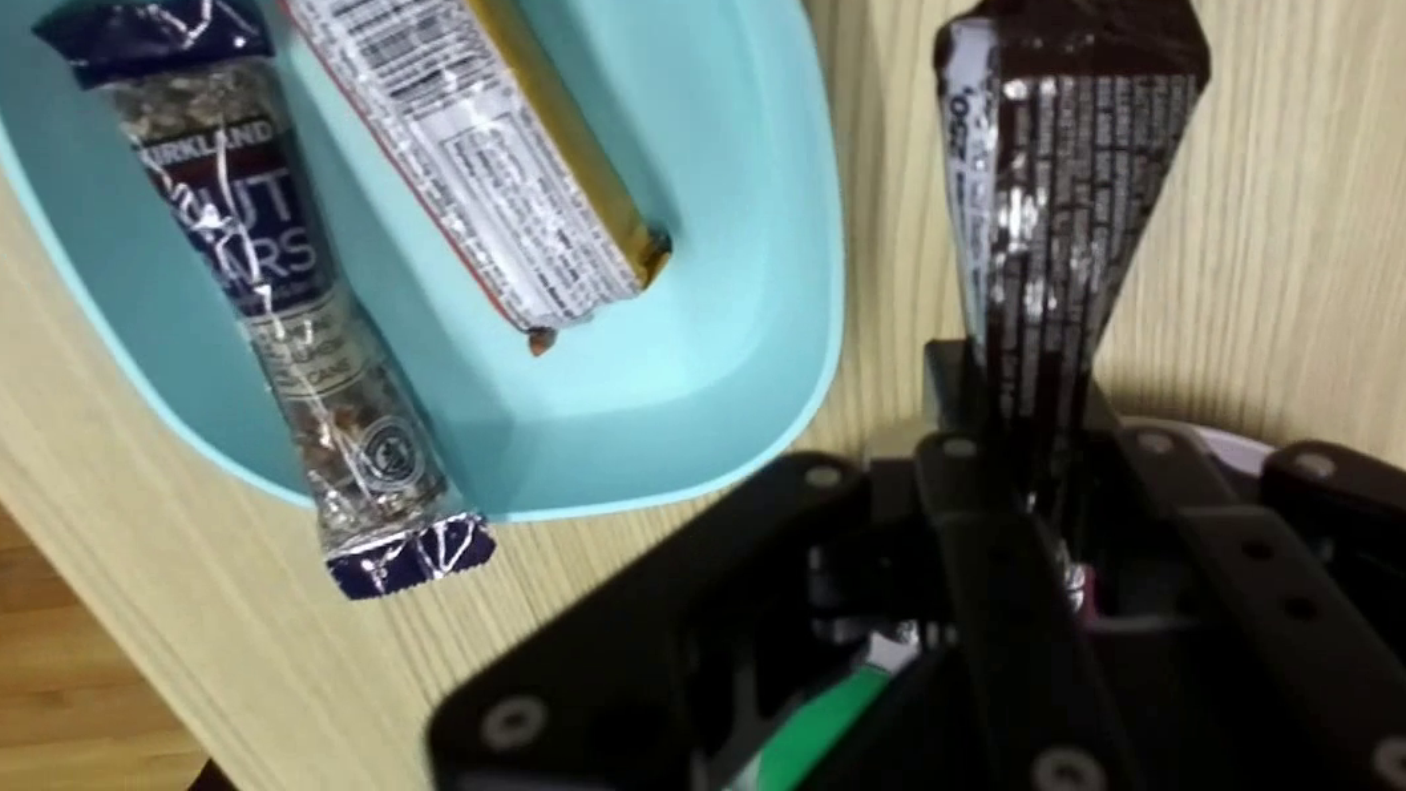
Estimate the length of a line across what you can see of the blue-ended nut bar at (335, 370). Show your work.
Actual size ≈ 16.5 cm
Edges: (136, 4), (446, 573)
Apparent size = √((446 − 136)² + (573 − 4)²) = 648 px
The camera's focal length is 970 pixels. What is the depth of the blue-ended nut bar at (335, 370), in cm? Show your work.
Depth = focal length × actual size / apparent size = 970 × 16.5 / 648 = 24.7 cm
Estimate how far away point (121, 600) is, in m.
0.344
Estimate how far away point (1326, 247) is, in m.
0.280
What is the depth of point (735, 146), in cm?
25.6
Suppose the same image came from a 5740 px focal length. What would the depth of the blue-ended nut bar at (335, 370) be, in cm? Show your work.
Depth = focal length × actual size / apparent size = 5740 × 16.5 / 648 = 146.2 cm
